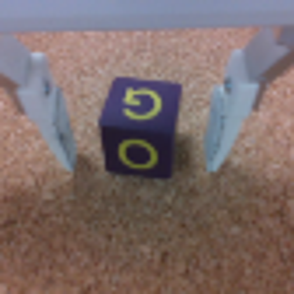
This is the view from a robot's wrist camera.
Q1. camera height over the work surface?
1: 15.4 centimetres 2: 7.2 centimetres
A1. 1: 15.4 centimetres

